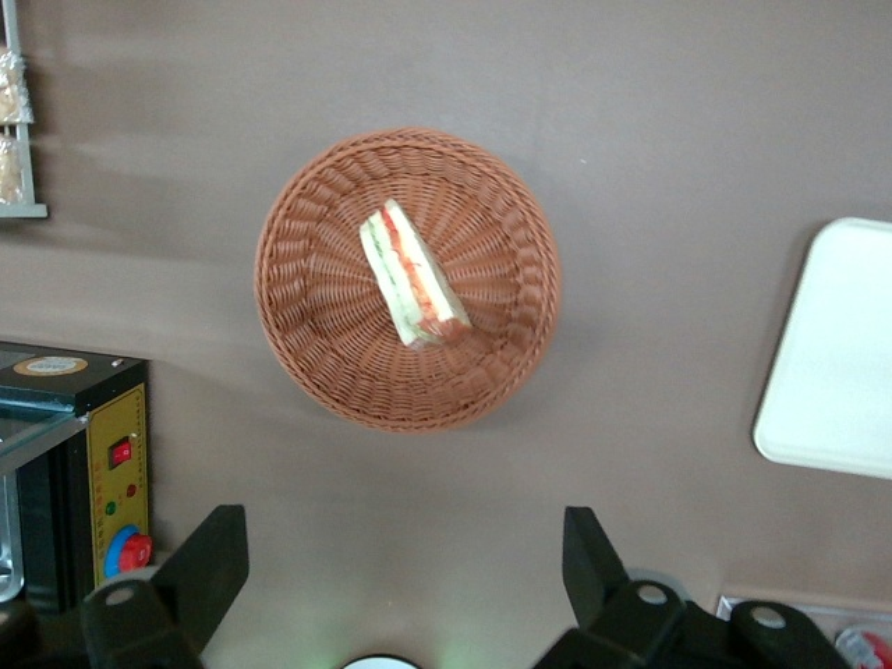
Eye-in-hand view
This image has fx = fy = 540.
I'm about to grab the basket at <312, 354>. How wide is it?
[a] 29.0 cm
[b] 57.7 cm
[a] 29.0 cm
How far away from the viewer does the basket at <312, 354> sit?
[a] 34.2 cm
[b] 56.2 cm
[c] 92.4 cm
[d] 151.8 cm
[b] 56.2 cm
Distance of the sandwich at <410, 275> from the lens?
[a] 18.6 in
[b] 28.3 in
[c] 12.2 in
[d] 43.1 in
[a] 18.6 in
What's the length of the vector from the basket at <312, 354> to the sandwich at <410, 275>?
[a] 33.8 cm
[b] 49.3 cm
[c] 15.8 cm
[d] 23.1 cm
[c] 15.8 cm
